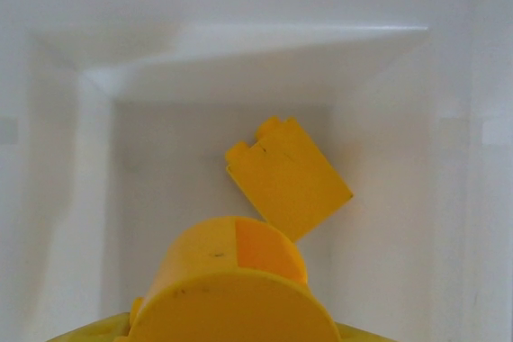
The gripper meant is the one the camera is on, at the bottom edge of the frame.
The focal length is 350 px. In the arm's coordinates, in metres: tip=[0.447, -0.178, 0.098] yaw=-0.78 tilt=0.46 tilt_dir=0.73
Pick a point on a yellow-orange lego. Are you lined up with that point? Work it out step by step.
Yellow-orange lego: pixel (283, 174)
Going straight down, the gripper lands at: (222, 336)
Offset right in the picture ~ 0.025 m
Offset up in the picture ~ 0.046 m
Picture right, in the arm's axes = (cos(yaw), sin(yaw)) = (cos(-0.78), sin(-0.78)) = (0.711, -0.703)
Picture up, in the arm's axes = (-sin(yaw), cos(yaw)) = (0.703, 0.711)
Move = offset right * picture right + offset up * picture up = 0.025 * (0.711, -0.703) + 0.046 * (0.703, 0.711) = (0.050, 0.015) m
New position = tip + move = (0.447, -0.178) + (0.050, 0.015) = (0.497, -0.163) m
Length of the move = sqrt(0.050**2 + 0.015**2) = 0.052 m
Lined up (within 0.02 m)? 0.052 >= 0.02, so no
